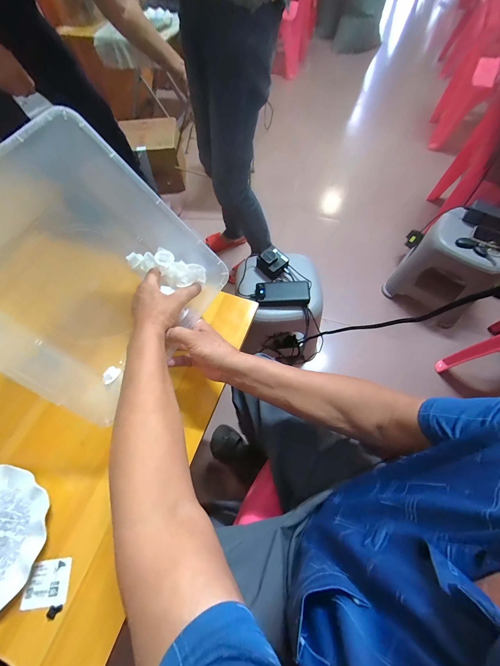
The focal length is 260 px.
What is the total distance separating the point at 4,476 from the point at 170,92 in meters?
2.132

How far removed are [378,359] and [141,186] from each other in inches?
42.45

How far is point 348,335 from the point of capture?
1108 mm

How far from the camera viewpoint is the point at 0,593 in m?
0.343

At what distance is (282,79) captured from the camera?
68.60 inches

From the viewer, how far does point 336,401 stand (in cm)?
37.2

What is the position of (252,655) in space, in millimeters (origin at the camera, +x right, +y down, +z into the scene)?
(1, 181, 148)

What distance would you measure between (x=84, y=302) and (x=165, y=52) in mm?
991

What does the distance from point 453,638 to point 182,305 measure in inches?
16.34

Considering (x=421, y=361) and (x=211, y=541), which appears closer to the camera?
(x=211, y=541)

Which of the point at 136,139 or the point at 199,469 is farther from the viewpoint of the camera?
the point at 136,139

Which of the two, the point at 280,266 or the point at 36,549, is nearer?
the point at 36,549

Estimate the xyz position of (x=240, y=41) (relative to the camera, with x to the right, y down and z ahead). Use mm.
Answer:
(-20, -578, 526)

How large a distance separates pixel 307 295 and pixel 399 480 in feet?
1.740

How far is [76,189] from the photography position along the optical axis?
44.1 cm

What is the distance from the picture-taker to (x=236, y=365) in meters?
0.368

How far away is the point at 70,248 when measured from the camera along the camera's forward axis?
1.505 ft

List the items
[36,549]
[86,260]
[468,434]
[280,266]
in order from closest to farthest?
[468,434] < [36,549] < [86,260] < [280,266]

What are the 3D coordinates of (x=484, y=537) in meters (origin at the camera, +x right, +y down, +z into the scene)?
(0.168, 0.147, 0.191)

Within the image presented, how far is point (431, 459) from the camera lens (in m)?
0.290

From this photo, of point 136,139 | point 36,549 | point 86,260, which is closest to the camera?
point 36,549

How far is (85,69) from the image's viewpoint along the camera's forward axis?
4.656 feet

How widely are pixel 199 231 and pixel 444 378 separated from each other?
1272mm
